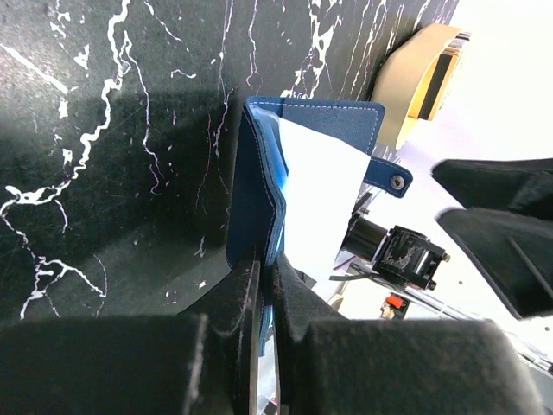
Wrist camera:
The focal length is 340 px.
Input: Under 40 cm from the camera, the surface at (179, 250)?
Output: yes
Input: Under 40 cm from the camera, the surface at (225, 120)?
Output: yes
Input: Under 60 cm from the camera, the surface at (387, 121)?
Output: yes
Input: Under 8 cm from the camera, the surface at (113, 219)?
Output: no
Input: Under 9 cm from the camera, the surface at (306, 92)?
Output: no
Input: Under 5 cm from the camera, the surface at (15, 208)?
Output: no
